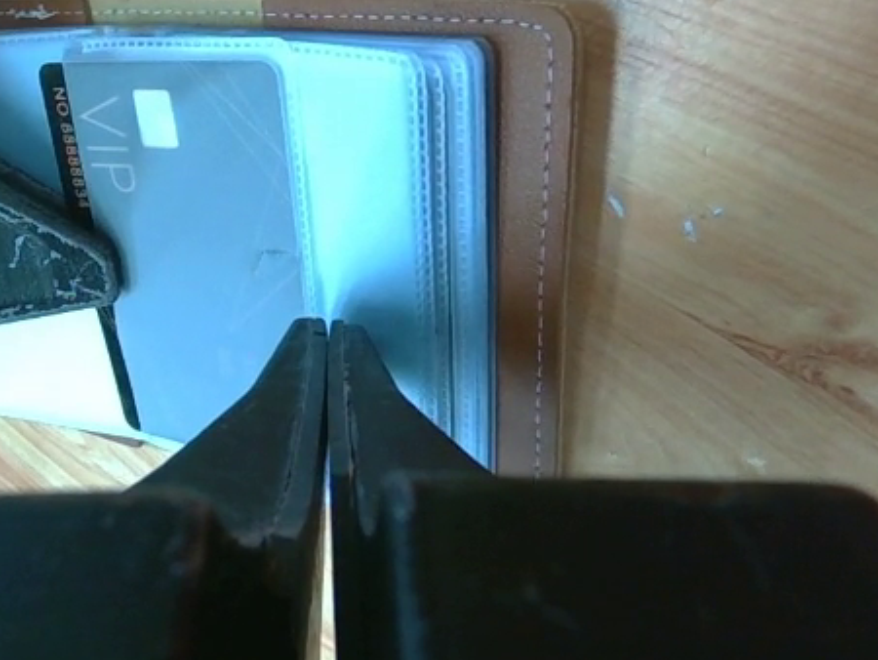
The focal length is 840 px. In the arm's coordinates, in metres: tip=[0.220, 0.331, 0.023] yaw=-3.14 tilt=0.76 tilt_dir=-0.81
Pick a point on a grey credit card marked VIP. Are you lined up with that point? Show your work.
Grey credit card marked VIP: pixel (198, 211)
Going straight down, the gripper lands at: (350, 313)
Offset right in the picture ≈ -0.024 m
Offset up in the picture ≈ 0.020 m
Picture right, in the arm's axes = (cos(yaw), sin(yaw)) = (cos(-3.14), sin(-3.14)) = (-1.000, -0.002)
Picture up, in the arm's axes = (-sin(yaw), cos(yaw)) = (0.002, -1.000)
Move = offset right * picture right + offset up * picture up = -0.024 * (-1.000, -0.002) + 0.020 * (0.002, -1.000) = (0.024, -0.020) m
New position = tip + move = (0.220, 0.331) + (0.024, -0.020) = (0.244, 0.311) m
Length of the move = sqrt(0.024^2 + (-0.020)^2) = 0.031 m
Lined up (within 0.02 m)? 0.031 >= 0.02, so no
